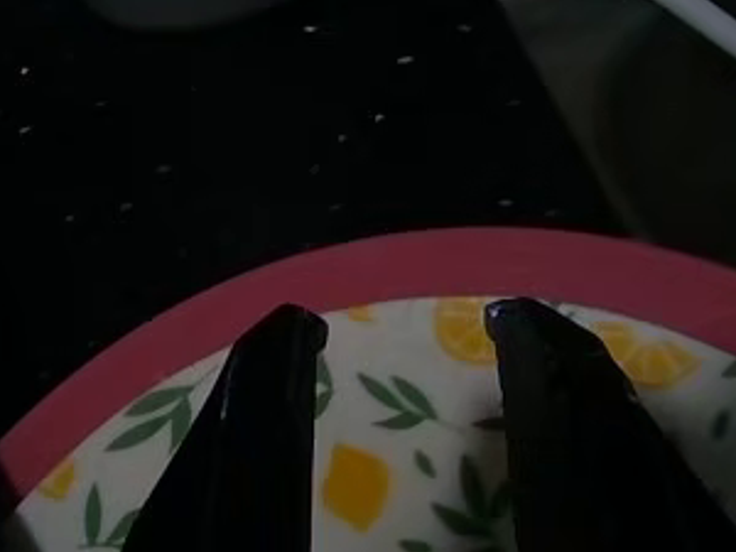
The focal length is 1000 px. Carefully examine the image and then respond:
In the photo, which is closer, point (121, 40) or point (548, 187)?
point (548, 187)

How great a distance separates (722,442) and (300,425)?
4.39 inches

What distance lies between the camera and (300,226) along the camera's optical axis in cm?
24.7

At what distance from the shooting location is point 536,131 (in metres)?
0.259

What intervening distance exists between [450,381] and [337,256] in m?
0.037

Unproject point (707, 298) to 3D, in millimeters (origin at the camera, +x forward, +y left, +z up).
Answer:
(194, -66, -4)

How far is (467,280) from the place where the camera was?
20.7 cm

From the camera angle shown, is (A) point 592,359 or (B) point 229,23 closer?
(A) point 592,359

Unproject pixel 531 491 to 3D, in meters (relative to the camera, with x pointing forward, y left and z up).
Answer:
(0.092, -0.015, -0.020)

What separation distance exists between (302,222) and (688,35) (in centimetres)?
16.7

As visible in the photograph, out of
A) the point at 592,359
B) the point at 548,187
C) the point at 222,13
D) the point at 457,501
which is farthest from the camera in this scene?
the point at 222,13

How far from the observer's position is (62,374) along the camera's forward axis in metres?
0.225

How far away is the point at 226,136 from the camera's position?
0.904 feet

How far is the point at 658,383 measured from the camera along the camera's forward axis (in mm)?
189

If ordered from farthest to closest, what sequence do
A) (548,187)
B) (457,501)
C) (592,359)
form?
(548,187)
(457,501)
(592,359)

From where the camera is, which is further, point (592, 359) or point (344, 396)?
point (344, 396)

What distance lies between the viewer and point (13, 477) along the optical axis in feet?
0.642

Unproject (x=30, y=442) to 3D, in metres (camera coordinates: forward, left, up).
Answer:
(0.199, 0.068, -0.034)

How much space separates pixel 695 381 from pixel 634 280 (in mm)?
24

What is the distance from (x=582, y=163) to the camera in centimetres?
25.0

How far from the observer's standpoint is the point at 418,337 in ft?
0.665

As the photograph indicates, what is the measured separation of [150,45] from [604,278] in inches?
6.97

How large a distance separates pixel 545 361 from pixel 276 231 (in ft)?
0.521
